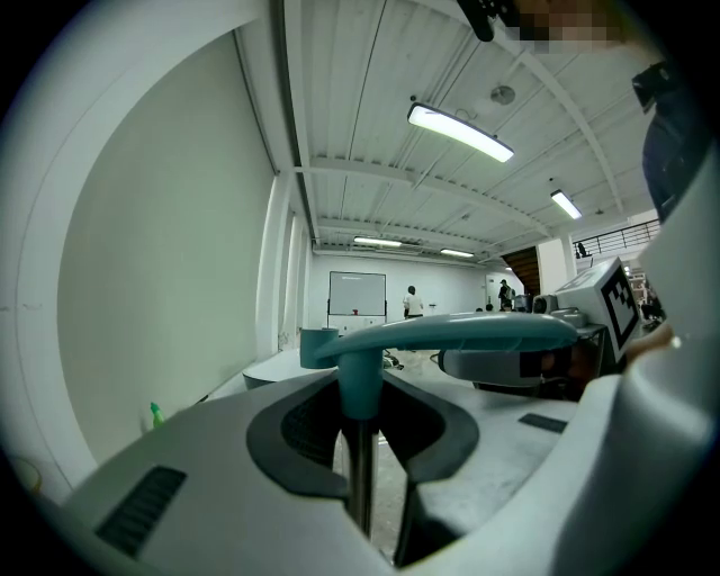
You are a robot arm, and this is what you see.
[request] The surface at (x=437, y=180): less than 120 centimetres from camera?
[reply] no
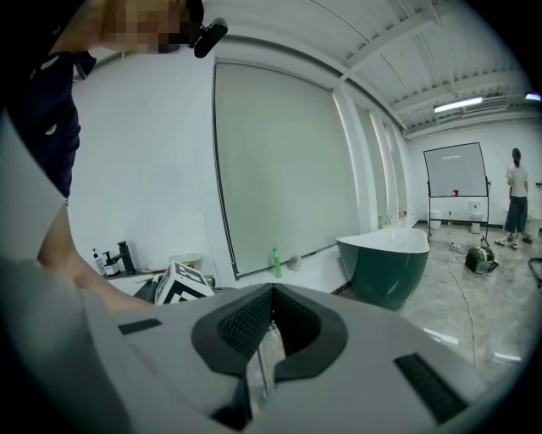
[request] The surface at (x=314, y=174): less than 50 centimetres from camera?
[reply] no
